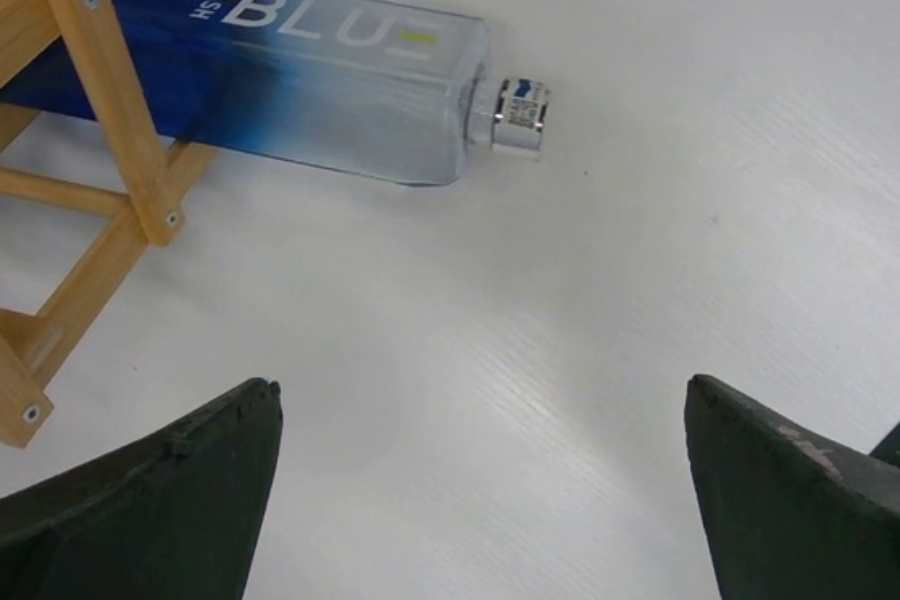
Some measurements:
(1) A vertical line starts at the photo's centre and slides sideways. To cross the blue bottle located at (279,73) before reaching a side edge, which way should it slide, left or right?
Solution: left
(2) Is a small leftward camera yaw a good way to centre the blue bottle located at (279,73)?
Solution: yes
